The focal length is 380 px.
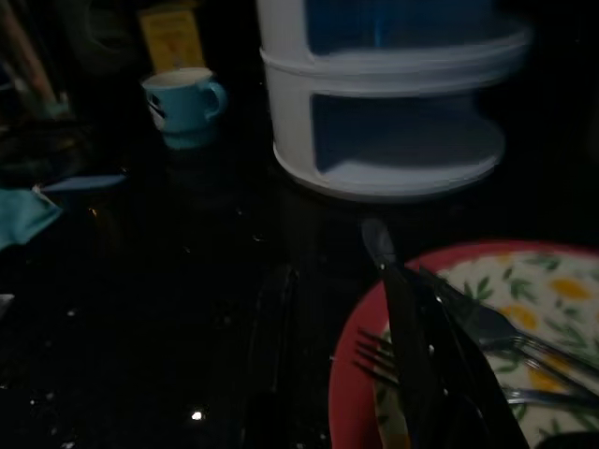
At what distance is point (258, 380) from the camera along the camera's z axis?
0.069 metres

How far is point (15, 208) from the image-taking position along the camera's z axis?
1.256 feet

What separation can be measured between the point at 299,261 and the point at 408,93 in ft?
0.520

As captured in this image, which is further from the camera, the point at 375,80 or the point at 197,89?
the point at 197,89

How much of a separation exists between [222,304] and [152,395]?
7.1 centimetres

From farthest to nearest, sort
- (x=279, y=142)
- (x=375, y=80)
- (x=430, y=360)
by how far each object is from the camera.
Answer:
1. (x=279, y=142)
2. (x=375, y=80)
3. (x=430, y=360)

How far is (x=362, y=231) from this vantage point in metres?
0.313

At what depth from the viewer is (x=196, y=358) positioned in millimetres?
227

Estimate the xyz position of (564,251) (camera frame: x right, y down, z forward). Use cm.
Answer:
(17.4, 1.8, 25.2)

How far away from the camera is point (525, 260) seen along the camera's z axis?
0.239m

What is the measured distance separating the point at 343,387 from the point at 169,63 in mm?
514

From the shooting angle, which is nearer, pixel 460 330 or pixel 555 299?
pixel 460 330

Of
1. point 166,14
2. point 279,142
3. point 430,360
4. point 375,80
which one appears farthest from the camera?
point 166,14

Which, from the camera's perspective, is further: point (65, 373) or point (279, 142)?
point (279, 142)

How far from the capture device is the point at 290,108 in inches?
14.43

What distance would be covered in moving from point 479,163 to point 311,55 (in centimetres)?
18.7

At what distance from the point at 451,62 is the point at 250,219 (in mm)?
209

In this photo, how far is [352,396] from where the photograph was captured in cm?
19.1

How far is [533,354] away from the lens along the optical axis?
19.0 centimetres

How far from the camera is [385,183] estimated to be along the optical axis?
34.6 centimetres

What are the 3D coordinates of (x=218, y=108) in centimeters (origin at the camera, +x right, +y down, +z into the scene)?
(-10.6, -14.4, 47.0)

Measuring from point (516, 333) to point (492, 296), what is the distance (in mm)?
25

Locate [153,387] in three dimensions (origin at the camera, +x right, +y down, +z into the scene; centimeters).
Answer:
(-8.5, 9.2, 21.3)
